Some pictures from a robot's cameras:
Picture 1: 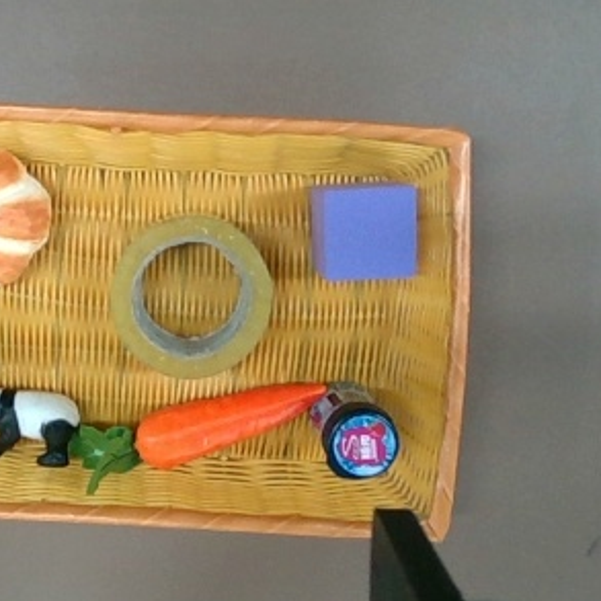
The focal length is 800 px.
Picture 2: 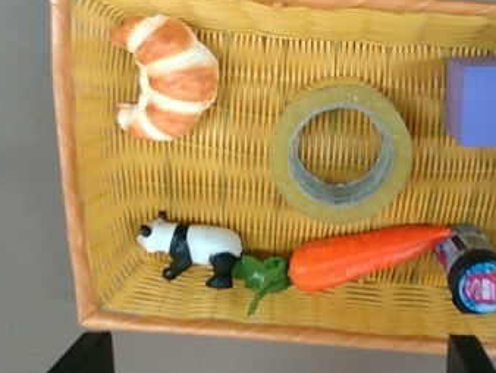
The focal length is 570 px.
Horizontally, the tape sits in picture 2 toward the right.
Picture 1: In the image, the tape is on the left.
